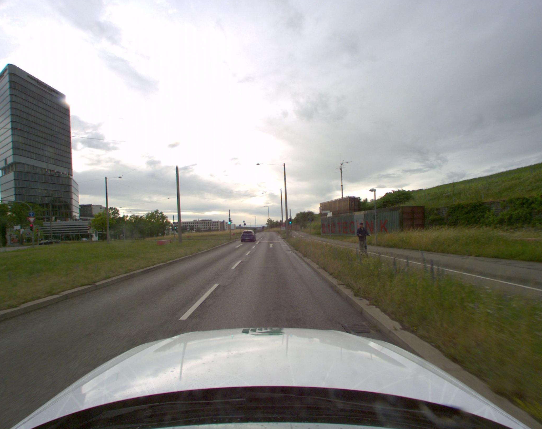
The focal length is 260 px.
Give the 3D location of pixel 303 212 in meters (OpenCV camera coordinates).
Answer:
(8.67, -0.49, 70.51)

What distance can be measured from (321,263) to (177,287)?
5.81m

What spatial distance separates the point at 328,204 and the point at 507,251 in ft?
98.2

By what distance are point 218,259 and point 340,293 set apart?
8.56 m

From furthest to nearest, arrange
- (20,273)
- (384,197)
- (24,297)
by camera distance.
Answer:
(384,197), (20,273), (24,297)

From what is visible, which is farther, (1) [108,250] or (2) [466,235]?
(1) [108,250]

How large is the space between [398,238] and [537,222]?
30.9ft

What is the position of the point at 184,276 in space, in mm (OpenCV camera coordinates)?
(-2942, 2056, 8372)

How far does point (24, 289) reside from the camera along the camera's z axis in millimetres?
5693

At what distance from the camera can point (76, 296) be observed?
5749 millimetres

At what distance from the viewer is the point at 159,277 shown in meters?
8.10

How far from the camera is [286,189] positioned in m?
41.9

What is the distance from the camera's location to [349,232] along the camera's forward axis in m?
34.6

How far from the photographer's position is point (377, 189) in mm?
19497

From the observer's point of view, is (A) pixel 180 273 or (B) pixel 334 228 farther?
(B) pixel 334 228

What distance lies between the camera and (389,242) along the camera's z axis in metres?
17.4

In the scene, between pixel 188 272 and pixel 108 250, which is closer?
pixel 188 272

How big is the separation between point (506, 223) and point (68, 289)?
26604mm

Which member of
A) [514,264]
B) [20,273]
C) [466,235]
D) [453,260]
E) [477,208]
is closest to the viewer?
[20,273]

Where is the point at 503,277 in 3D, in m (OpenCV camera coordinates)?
(6.62, 1.79, 7.49)

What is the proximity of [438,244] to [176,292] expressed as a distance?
45.5 ft

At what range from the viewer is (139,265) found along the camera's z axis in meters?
9.85

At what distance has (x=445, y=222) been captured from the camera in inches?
995
